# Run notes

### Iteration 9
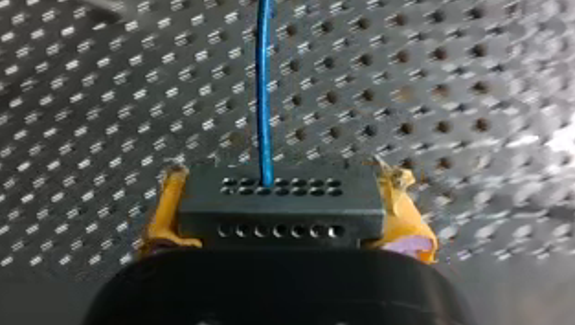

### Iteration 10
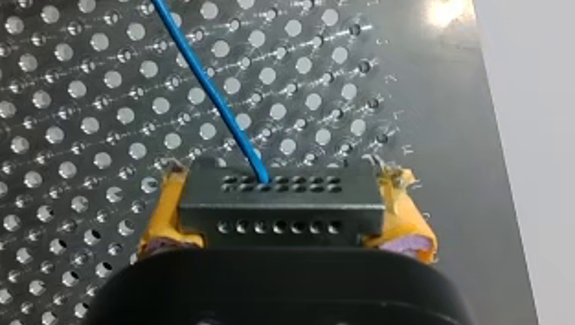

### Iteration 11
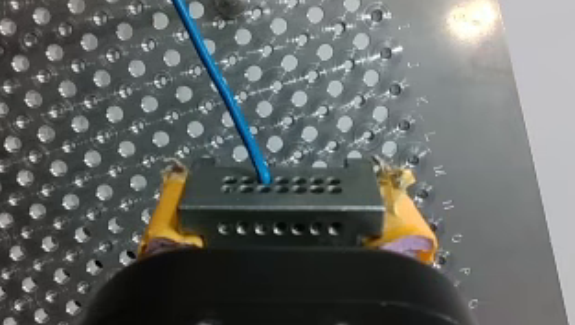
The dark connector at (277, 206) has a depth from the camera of 0.117m.
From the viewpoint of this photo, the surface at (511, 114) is 0.300m away.
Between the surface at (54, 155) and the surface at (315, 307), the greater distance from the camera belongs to the surface at (54, 155).
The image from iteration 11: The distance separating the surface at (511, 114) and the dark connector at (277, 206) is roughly 0.223m.
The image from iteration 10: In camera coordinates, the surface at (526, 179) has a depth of 0.314m.
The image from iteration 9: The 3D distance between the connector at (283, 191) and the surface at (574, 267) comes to 0.244m.
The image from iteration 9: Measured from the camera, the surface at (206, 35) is 0.313m away.
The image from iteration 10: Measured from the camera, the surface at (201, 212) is 0.114m away.
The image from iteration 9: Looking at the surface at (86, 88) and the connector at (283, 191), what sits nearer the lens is the connector at (283, 191).
